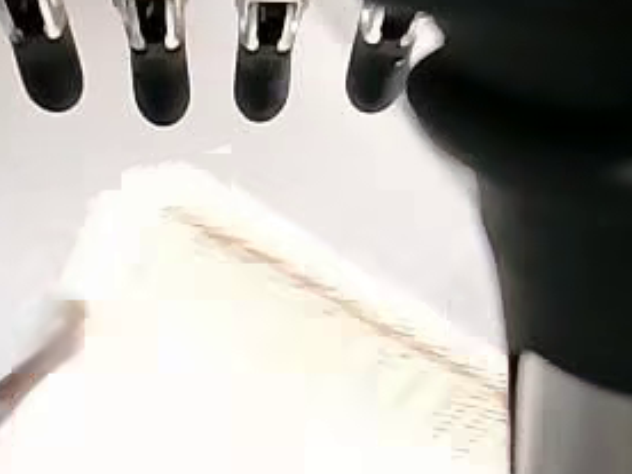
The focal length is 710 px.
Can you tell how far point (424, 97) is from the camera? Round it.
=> 0.07 metres.
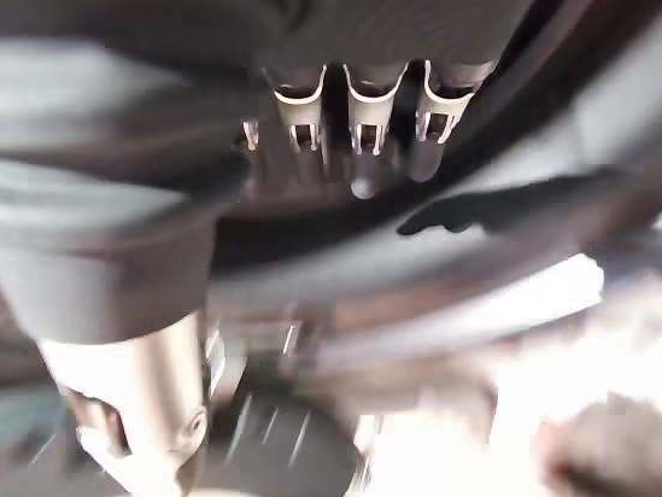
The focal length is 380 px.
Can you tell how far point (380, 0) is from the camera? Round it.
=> 0.06 metres.
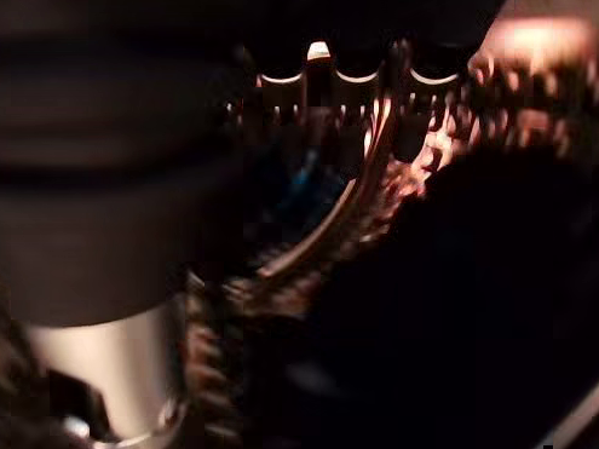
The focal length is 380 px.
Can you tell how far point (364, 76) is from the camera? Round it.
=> 0.11 metres.
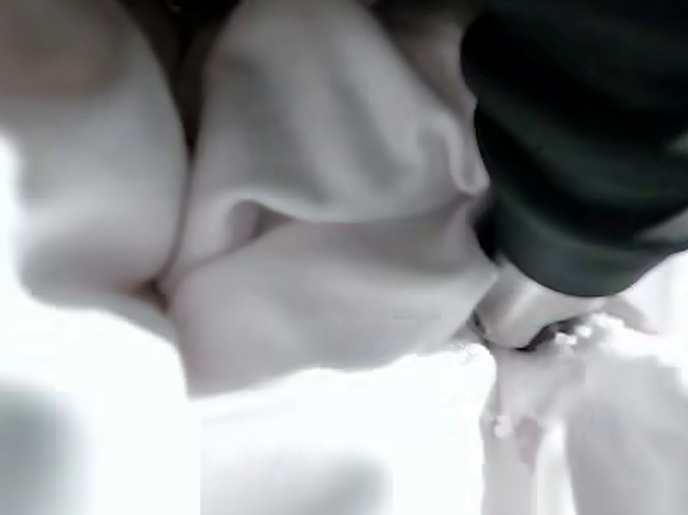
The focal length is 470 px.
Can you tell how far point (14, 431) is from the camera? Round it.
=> 0.06 metres.
